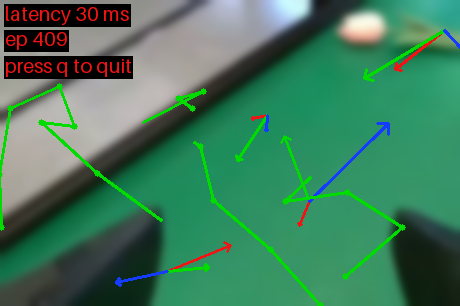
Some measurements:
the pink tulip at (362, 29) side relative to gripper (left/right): Right
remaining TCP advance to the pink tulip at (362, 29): 424 millimetres
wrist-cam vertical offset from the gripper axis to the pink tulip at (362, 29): Up 22 millimetres
